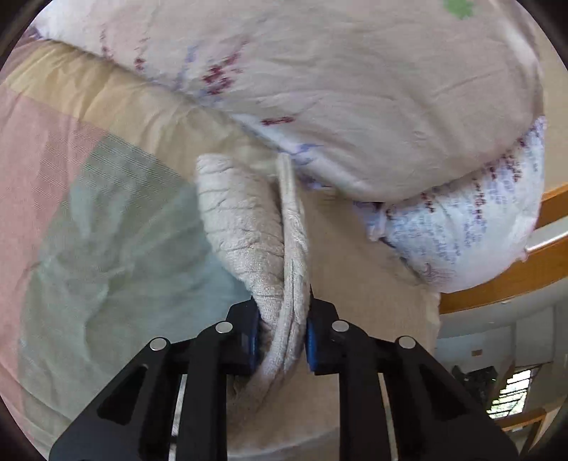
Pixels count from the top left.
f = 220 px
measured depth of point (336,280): 19.8 centimetres
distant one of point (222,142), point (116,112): Point (222,142)
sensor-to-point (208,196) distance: 10.9 centimetres
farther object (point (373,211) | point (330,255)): Point (373,211)
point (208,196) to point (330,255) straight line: 13.0 centimetres
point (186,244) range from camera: 11.5 centimetres
